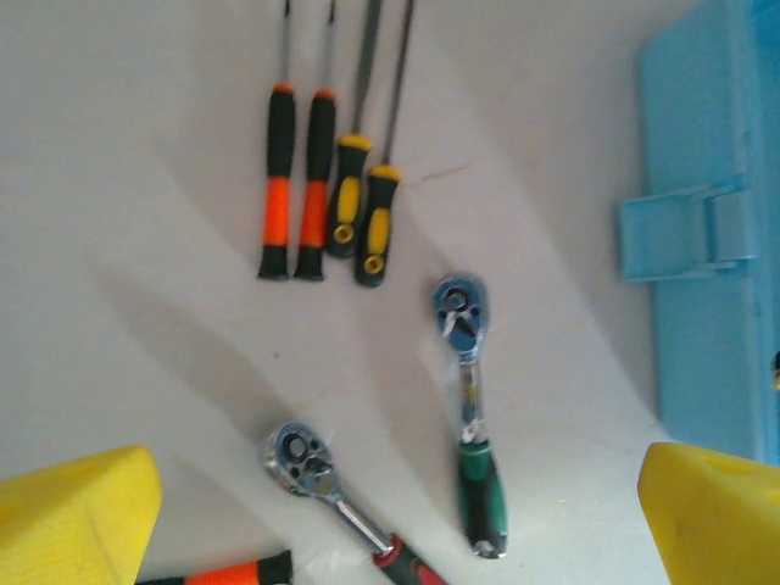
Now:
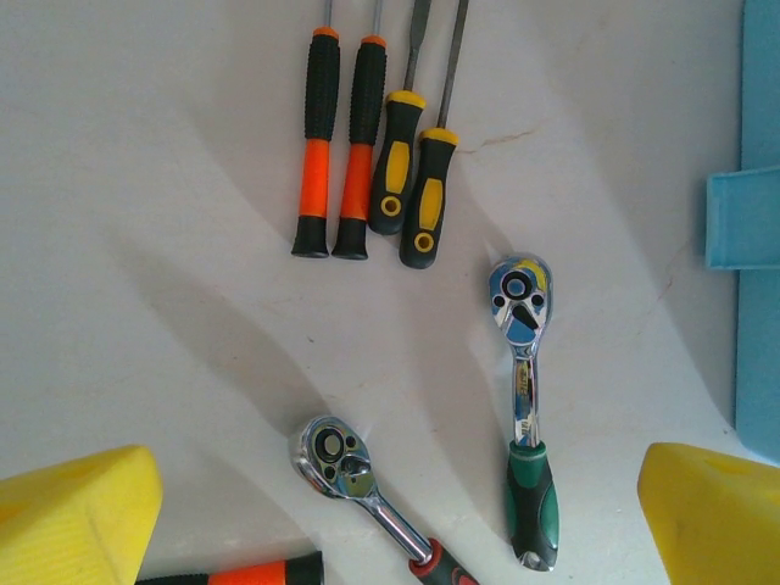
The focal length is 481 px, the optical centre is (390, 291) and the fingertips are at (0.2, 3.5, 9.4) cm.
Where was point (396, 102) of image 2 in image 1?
[344, 146]
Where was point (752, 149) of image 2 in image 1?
[656, 177]
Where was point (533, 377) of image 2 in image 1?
[477, 381]
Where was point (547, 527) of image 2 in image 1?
[495, 515]
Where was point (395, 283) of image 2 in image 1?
[350, 301]
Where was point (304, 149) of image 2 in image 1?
[266, 186]
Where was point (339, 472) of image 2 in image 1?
[304, 472]
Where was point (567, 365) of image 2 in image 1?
[507, 369]
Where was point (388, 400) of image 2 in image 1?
[348, 406]
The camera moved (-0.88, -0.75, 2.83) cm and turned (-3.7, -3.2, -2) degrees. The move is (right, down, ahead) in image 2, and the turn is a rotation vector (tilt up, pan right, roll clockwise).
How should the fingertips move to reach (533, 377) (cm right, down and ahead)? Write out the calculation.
Same point in image 1: (477, 381)
Lens distortion: small
Corrected for the turn = (477, 381) rotated by (3.7, 3.2, 2) degrees = (501, 353)
Parallax in x = 501 - 533 = -32 px
Pixels from centre = 501 - 390 = 111 px
Depth = (focal length · move right - pixels from centre · move ahead) / parallax = (481 · (-0.88) - 111 · 2.83) / (-32) = (-423.28 - 314.13) / (-32) = -737.41 / (-32) = 23.0 cm
Right of the camera = (x - centre x) · depth / focal length = (533 - 390) · 23.0 / 481 = 6.8 cm
Down from the camera = (y - centre y) · depth / focal length = (377 - 291) · 23.0 / 481 = 4.1 cm
From the fingertips = (right, down, depth) - fingertips = (6.8, 4.1, 23.0) - (0.2, 3.5, 9.4) = (6.6, 0.6, 13.6) cm
Between the fingers? no
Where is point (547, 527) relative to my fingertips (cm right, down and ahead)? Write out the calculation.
Same point in image 1: (495, 515)
Lens distortion: small
Corrected for the turn = (495, 515) rotated by (3.7, 3.2, 2) degrees = (513, 485)
Parallax in y = 485 - 527 = -42 px
Pixels from centre = 485 - 291 = 194 px
Depth = (focal length · move down - pixels from centre · move ahead) / parallax = (481 · (-0.75) - 194 · 2.83) / (-42) = (-360.75 - 549.02) / (-42) = -909.77 / (-42) = 21.7 cm
Right of the camera = (x - centre x) · depth / focal length = (547 - 390) · 21.7 / 481 = 7.1 cm
Down from the camera = (y - centre y) · depth / focal length = (527 - 291) · 21.7 / 481 = 10.6 cm
From the fingertips = (right, down, depth) - fingertips = (7.1, 10.6, 21.7) - (0.2, 3.5, 9.4) = (6.9, 7.1, 12.3) cm
Between the fingers? no
